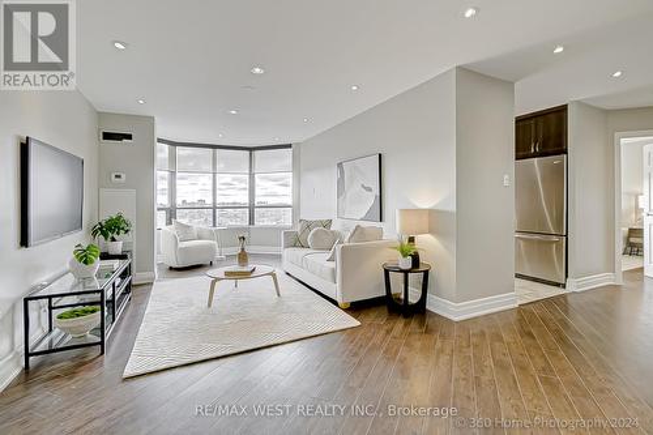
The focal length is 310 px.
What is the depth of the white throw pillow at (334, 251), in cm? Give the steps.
Edges: (340, 237), (330, 261)
Actual size ≈ 34.2 cm
Size in pixels = sqrt((340 - 330)^2 + (261 - 237)^2) = 26 px
Distance from the camera = focal length * actual size / size in pixels = 310 * 34.2 / 26 = 407.8 cm
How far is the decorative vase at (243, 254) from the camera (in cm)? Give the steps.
Edges: (243, 238), (242, 267)
Actual size ≈ 37.6 cm
Size in pixels = sqrt((243 - 242)^2 + (267 - 238)^2) = 29 px
Distance from the camera = focal length * actual size / size in pixels = 310 * 37.6 / 29 = 401.9 cm
